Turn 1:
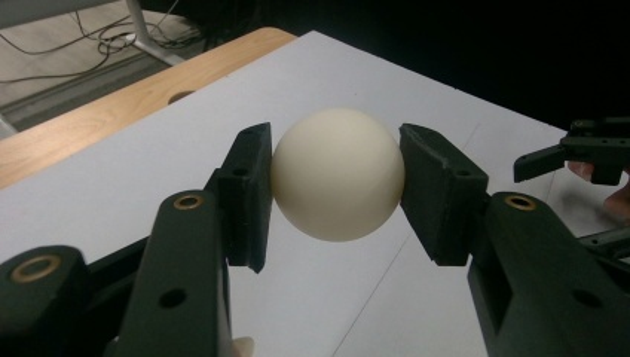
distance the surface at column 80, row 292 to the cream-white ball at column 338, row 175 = 6.6 cm.
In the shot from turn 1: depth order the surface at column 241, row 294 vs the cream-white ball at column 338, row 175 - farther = The surface at column 241, row 294.
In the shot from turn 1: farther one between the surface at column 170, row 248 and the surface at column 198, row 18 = The surface at column 198, row 18.
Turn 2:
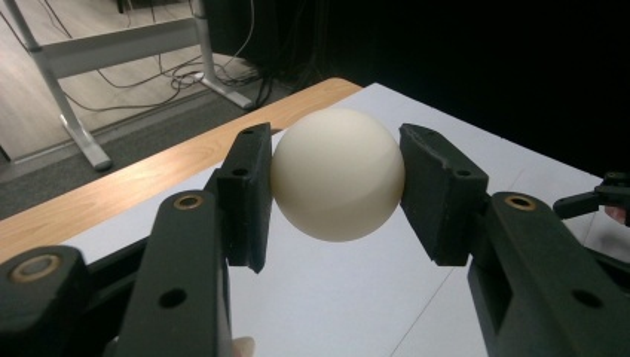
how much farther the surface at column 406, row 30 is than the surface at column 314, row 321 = 102.0 cm.
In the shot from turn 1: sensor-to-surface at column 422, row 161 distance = 9.5 cm.
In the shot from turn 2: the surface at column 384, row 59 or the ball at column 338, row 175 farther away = The surface at column 384, row 59.
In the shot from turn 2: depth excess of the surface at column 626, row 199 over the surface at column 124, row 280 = 24.3 cm.
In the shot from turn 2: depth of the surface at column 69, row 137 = 156.2 cm.
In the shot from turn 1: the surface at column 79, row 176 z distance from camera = 29.3 cm.
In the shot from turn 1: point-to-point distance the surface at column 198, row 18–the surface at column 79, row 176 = 172.4 cm.
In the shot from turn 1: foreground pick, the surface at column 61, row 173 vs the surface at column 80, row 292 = The surface at column 80, row 292.
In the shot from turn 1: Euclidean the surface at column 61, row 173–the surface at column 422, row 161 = 33.2 cm.
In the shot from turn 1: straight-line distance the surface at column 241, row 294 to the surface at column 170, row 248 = 18.5 cm.
